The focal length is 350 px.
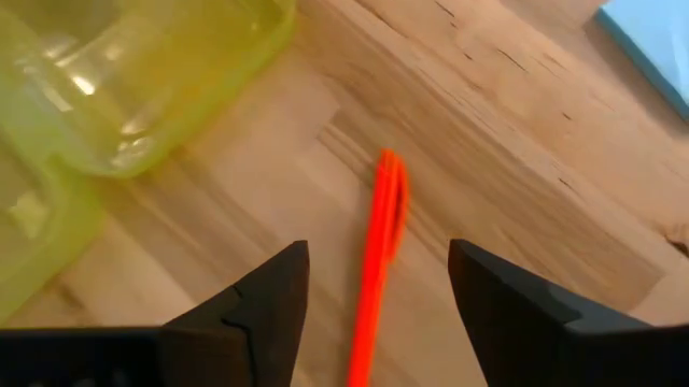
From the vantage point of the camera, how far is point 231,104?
0.619ft

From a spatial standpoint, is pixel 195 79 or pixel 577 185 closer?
pixel 577 185

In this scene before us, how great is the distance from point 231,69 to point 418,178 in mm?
118

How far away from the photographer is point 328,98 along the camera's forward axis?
0.184 m

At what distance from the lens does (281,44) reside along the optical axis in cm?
18.8

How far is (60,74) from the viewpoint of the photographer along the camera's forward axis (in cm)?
20.0

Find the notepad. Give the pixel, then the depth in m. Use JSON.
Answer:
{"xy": [651, 48], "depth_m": 0.164}

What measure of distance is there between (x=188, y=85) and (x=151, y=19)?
0.048m

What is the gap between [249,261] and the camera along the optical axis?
179mm

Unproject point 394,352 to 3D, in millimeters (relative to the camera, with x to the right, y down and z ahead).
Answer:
(21, 77, 170)

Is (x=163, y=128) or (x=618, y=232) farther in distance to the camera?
(x=163, y=128)

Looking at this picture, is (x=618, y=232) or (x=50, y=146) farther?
(x=50, y=146)

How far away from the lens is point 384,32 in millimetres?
186

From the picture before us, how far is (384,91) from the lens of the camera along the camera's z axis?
0.182 m

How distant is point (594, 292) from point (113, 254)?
0.803 feet

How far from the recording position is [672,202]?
16.5 centimetres

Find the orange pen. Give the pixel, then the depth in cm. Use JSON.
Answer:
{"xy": [378, 258], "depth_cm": 16.9}

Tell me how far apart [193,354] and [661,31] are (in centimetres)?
22.9

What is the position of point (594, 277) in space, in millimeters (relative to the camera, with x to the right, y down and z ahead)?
(117, 40, 165)
